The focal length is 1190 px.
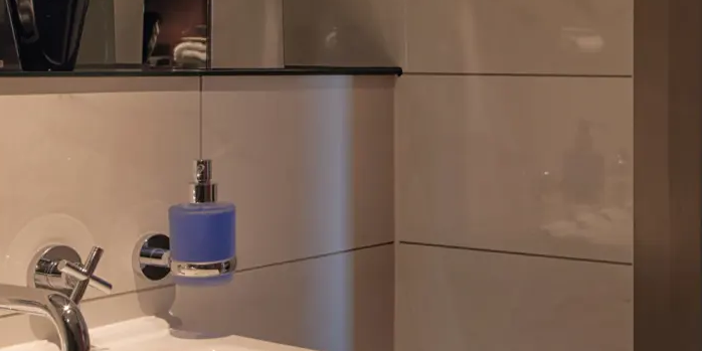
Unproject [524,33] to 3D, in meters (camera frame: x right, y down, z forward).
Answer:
(0.27, -0.22, 1.84)

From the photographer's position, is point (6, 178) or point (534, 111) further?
point (534, 111)

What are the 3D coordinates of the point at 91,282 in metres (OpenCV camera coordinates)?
(-0.32, 0.13, 1.44)

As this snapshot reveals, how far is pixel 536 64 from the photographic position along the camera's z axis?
1.83m

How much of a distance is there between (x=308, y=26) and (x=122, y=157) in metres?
0.64

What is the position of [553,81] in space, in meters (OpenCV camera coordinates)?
(0.31, -0.14, 1.82)

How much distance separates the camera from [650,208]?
1.74 metres

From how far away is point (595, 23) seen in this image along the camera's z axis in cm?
177

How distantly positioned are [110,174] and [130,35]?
0.41 m

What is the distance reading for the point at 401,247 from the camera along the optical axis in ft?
6.56

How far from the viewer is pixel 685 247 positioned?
1710 millimetres

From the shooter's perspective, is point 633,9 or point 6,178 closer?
point 6,178

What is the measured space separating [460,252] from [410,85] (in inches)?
11.3

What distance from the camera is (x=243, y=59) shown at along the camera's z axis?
70.5 inches

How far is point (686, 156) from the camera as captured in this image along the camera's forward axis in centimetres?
170

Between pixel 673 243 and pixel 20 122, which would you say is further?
pixel 673 243

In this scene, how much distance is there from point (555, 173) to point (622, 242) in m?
0.14

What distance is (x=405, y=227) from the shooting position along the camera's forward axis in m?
1.99

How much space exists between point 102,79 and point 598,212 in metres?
0.77

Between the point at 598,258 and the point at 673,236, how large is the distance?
123 millimetres

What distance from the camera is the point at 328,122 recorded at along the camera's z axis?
1.84m
